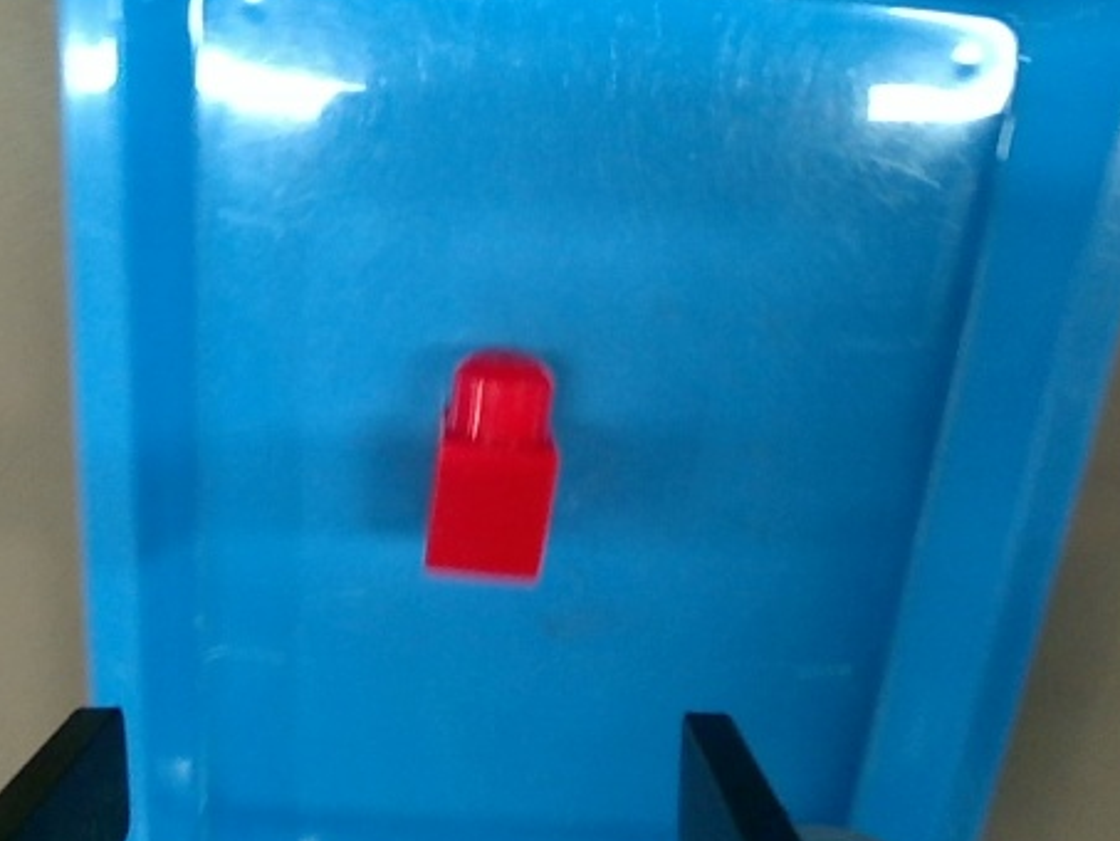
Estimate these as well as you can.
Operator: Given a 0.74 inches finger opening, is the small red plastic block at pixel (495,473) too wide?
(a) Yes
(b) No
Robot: a
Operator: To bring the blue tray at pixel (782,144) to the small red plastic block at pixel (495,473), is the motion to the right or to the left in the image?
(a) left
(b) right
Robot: a
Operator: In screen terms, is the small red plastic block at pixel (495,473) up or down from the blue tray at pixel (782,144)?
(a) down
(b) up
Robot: a
